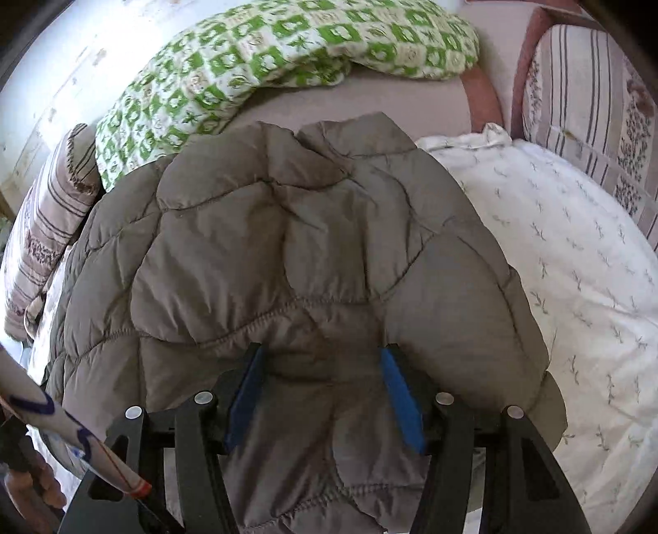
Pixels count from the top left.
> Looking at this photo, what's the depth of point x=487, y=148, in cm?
It's roughly 30.2 centimeters from the lens.
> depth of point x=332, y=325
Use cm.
That's 11.8 centimeters.
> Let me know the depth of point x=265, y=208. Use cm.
I'd say 13.8 centimeters.
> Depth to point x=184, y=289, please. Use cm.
It's 11.5 centimeters away.
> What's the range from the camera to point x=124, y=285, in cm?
That's 11.9 centimeters.
